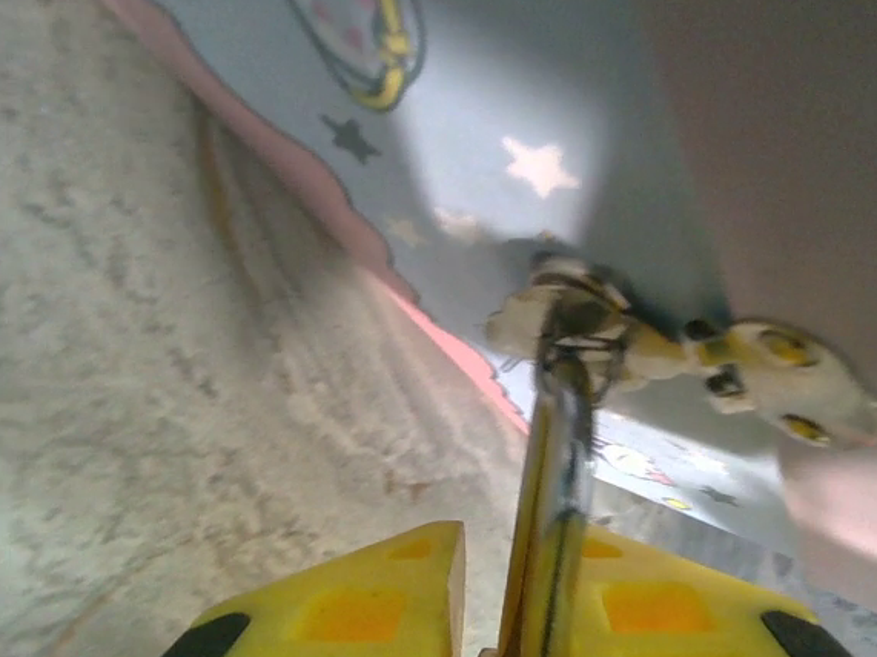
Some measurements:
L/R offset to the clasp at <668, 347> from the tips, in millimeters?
16 millimeters to the right
